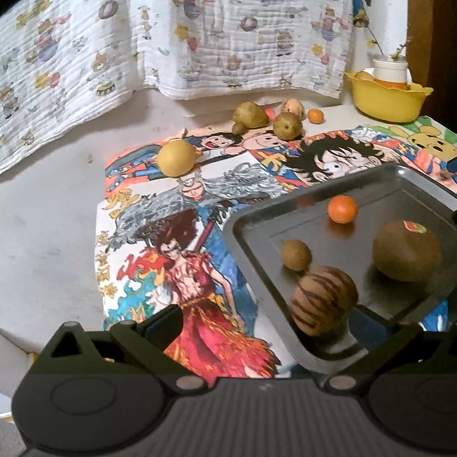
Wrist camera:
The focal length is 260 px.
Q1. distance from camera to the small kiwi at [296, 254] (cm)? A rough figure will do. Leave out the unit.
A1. 23

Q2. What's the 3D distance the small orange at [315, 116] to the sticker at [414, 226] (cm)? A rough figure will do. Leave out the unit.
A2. 39

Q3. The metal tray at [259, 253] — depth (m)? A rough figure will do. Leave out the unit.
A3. 0.26

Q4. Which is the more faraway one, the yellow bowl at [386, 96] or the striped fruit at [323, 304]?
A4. yellow bowl

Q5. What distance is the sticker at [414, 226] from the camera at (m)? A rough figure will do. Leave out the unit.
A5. 0.20

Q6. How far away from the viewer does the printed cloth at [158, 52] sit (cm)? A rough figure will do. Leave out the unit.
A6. 31

